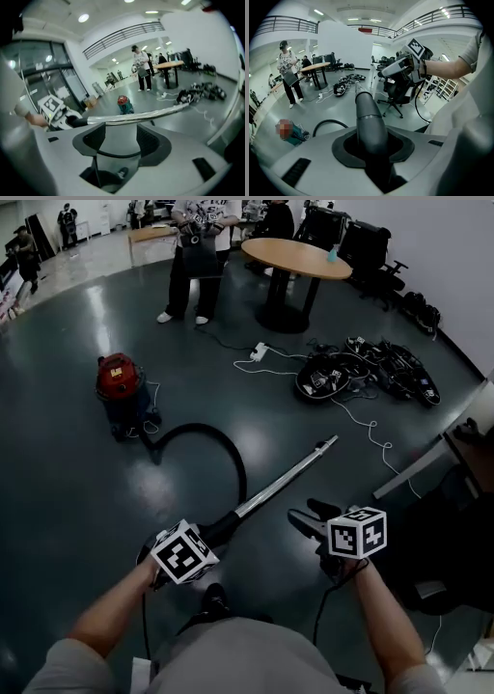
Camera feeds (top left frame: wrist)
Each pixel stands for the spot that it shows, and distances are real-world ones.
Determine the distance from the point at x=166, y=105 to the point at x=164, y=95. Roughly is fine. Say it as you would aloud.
Forty-three centimetres.
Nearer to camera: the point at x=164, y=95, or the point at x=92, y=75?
The point at x=164, y=95.
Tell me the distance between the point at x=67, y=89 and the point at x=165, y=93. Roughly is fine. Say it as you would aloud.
Three hundred eighty-five centimetres.
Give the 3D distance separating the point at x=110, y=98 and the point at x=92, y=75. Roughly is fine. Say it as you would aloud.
Two hundred fifty-three centimetres.
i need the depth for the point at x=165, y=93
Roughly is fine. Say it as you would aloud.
One hundred forty-seven centimetres.
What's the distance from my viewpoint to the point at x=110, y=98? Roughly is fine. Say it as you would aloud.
Two hundred ninety-two centimetres.
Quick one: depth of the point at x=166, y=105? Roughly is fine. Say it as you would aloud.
One hundred thirteen centimetres.
